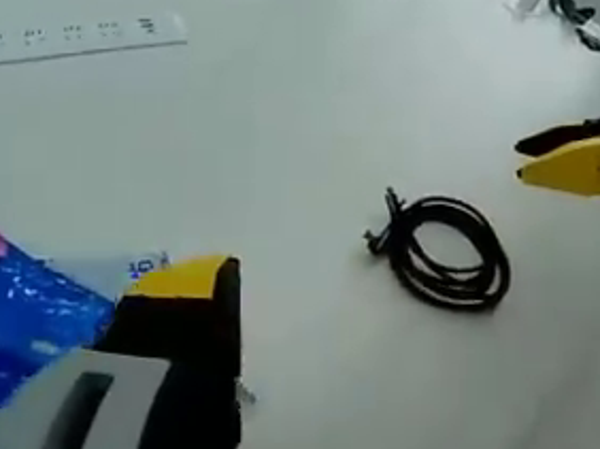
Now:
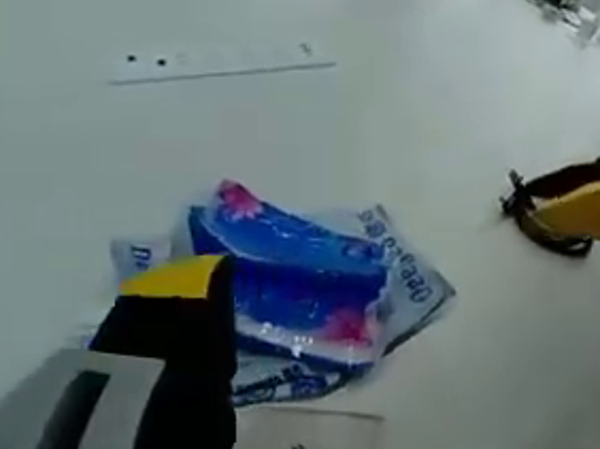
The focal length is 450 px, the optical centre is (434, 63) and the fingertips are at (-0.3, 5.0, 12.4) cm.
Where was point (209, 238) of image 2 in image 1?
out of view
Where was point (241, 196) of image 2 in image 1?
out of view
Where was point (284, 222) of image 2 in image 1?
[29, 272]
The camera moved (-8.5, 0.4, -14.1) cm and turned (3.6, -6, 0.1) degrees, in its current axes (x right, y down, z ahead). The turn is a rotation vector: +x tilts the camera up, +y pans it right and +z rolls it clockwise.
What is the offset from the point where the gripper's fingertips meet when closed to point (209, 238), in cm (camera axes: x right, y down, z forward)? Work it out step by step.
In image 1: out of view, so can't triangulate
Depth by eye ≈ 22.6 cm
Right of the camera ≈ -13.2 cm
Down from the camera ≈ 10.3 cm
From the fingertips = (right, down, depth) − fingertips = (-13.2, 10.3, 22.6) − (-0.3, 5.0, 12.4) = (-12.9, 5.3, 10.2) cm
Between the fingers? no
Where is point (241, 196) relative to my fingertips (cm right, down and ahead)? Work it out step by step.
In image 1: out of view, so can't triangulate
Depth by eye ≈ 28.6 cm
Right of the camera ≈ -13.6 cm
Down from the camera ≈ 9.4 cm
From the fingertips = (right, down, depth) − fingertips = (-13.6, 9.4, 28.6) − (-0.3, 5.0, 12.4) = (-13.3, 4.4, 16.2) cm
Between the fingers? no
